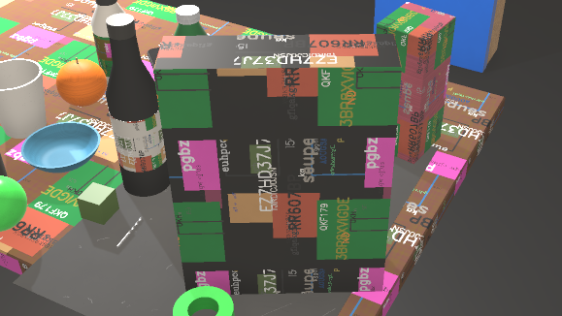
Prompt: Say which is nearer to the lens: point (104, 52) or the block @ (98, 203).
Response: Going with the block @ (98, 203).

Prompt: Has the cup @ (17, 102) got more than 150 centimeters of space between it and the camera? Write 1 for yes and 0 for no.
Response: 0

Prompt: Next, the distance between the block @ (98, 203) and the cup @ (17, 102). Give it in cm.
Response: Somewhere around 21.4 centimeters.

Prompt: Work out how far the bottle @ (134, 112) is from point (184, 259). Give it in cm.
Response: Roughly 19.0 centimeters.

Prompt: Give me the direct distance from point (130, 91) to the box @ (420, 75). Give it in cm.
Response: It's about 34.2 centimeters.

